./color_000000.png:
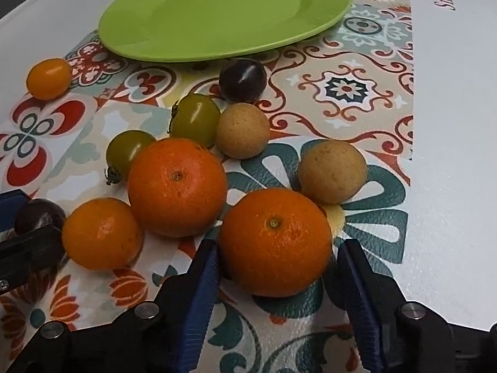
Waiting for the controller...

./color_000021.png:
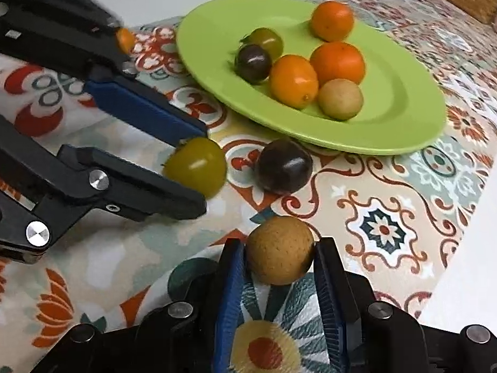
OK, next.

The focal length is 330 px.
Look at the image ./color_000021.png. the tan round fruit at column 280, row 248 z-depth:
12cm
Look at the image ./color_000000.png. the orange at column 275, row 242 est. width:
4cm
